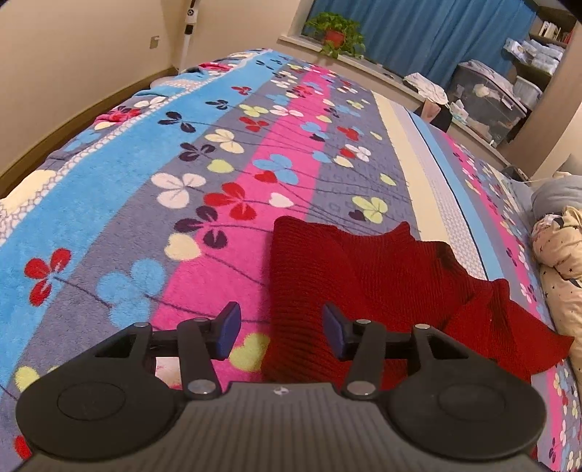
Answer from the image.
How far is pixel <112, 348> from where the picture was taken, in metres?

0.074 metres

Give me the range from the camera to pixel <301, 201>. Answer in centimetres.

38.1 centimetres

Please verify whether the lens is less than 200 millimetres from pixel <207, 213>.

no

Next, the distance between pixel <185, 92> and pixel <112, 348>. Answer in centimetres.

57.5 centimetres

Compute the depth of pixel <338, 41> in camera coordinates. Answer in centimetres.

145.3 centimetres

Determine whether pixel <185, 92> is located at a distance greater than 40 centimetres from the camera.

yes

